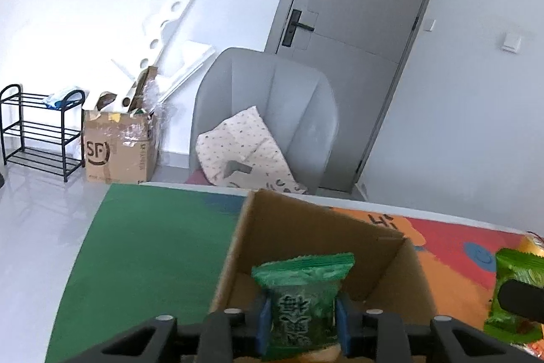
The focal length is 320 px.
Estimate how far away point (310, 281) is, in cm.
14.2
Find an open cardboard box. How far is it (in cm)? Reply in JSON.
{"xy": [262, 236], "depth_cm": 29.2}
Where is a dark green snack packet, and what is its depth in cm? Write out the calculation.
Position in the image: (305, 295)
Edge pixels: (301, 256), (313, 351)
Size in pixels = √((313 - 301)² + (351 - 256)²) = 96 px
Actual size ≈ 4.6 cm
Depth = focal length · actual size / size in pixels = 320 · 4.6 / 96 = 15.3 cm
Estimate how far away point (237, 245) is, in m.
0.215
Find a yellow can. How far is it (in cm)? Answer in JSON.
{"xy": [536, 245], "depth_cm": 56.5}
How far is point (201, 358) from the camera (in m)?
0.071
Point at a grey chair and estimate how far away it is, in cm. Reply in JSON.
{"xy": [267, 110], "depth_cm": 99.4}
